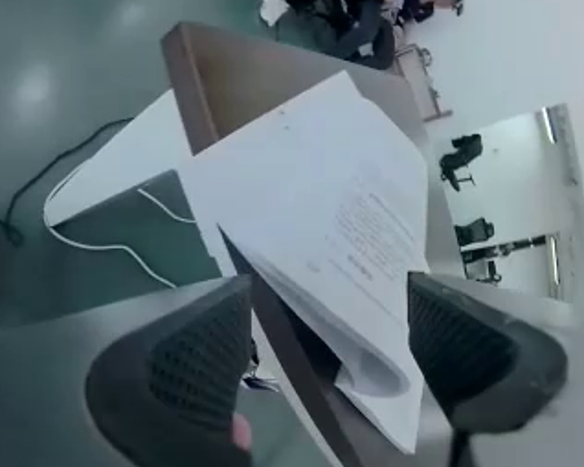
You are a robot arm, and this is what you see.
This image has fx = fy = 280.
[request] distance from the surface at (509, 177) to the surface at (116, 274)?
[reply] About 5756 millimetres apart.
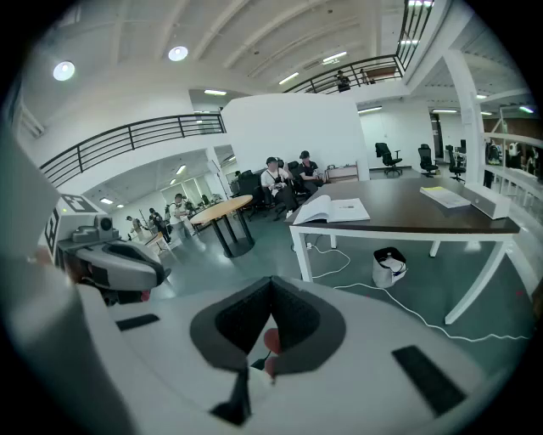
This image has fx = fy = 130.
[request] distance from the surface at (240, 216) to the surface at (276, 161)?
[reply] About 1232 millimetres apart.
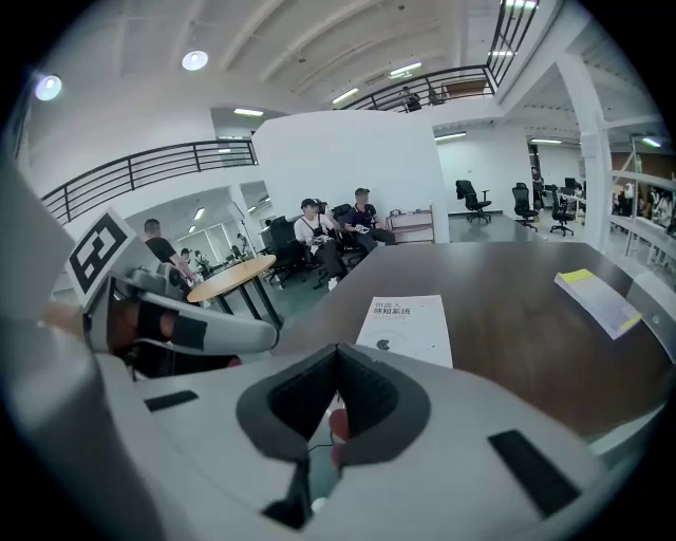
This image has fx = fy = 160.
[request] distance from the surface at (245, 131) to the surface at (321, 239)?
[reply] About 6267 millimetres apart.
